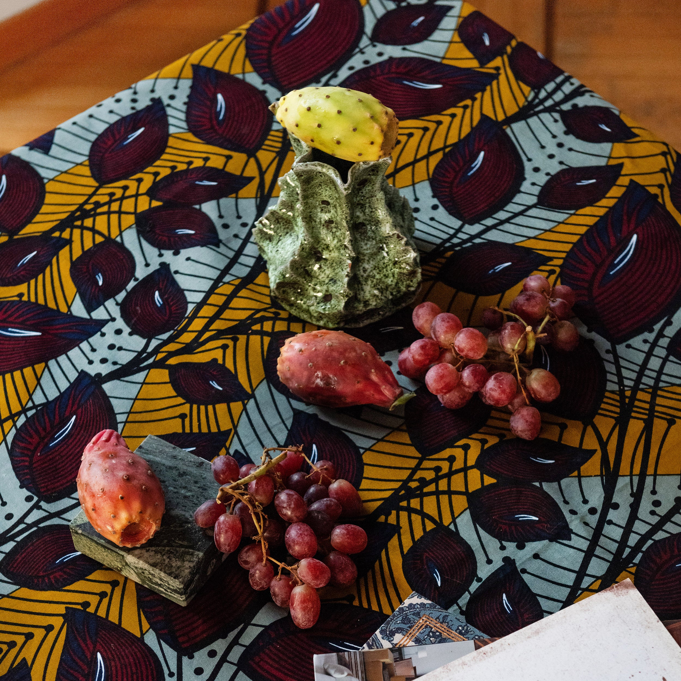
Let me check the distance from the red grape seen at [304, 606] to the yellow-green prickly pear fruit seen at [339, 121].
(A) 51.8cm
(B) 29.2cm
B
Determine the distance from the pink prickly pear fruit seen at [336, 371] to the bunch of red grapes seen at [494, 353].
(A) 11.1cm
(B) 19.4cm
A
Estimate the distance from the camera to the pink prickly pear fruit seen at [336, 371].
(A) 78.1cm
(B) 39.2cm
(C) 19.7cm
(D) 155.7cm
A
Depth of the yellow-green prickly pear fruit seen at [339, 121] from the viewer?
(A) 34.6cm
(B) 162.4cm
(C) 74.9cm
C
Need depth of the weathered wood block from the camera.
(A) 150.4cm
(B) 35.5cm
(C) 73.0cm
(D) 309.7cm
C
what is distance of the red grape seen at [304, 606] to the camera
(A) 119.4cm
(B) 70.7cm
B
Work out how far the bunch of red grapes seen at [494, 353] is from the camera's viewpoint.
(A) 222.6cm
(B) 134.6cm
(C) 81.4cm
C
